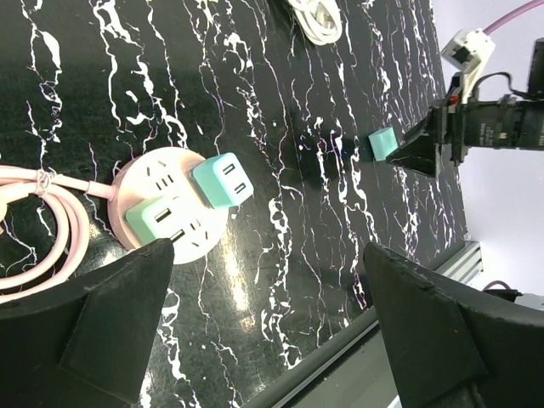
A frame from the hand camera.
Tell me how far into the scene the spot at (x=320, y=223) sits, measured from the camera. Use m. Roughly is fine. 0.44
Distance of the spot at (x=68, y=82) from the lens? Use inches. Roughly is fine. 10
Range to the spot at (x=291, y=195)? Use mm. 411
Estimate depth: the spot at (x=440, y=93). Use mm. 724
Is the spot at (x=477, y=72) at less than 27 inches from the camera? Yes
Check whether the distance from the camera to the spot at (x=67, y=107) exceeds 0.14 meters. Yes
